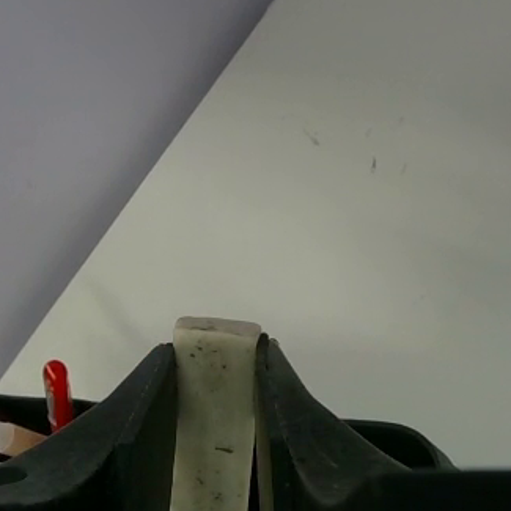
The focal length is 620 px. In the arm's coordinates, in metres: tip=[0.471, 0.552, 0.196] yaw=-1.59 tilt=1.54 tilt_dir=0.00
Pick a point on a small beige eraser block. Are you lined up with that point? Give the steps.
Small beige eraser block: pixel (216, 349)
Where the gripper would land if it went straight down: (217, 356)
Offset right in the picture ~ 0.004 m
Offset up in the picture ~ -0.003 m
Picture right, in the arm's axes = (cos(yaw), sin(yaw)) = (cos(-1.59), sin(-1.59)) = (-0.019, -1.000)
Picture up, in the arm's axes = (-sin(yaw), cos(yaw)) = (1.000, -0.019)
Move = offset right * picture right + offset up * picture up = 0.004 * (-0.019, -1.000) + (-0.003) * (1.000, -0.019) = (-0.003, -0.004) m
Target = tip + move = (0.471, 0.552) + (-0.003, -0.004) = (0.468, 0.548) m
Length of the move = sqrt((-0.003)**2 + (-0.004)**2) = 0.005 m
Lined up (within 0.02 m)? 0.005 < 0.02, so yes
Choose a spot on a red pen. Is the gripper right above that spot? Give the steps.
Red pen: pixel (55, 373)
Where the gripper would land if it went straight down: (217, 356)
Offset right in the picture ~ -0.093 m
Offset up in the picture ~ 0.037 m (measured in the arm's xy plane; from this camera angle, the point appears below the landing spot)
Picture right, in the arm's axes = (cos(yaw), sin(yaw)) = (cos(-1.59), sin(-1.59)) = (-0.019, -1.000)
Picture up, in the arm's axes = (-sin(yaw), cos(yaw)) = (1.000, -0.019)
Move = offset right * picture right + offset up * picture up = -0.093 * (-0.019, -1.000) + 0.037 * (1.000, -0.019) = (0.039, 0.092) m
Target = tip + move = (0.471, 0.552) + (0.039, 0.092) = (0.510, 0.644) m
Length of the move = sqrt(0.039**2 + 0.092**2) = 0.100 m
Lined up (within 0.02 m)? 0.100 >= 0.02, so no
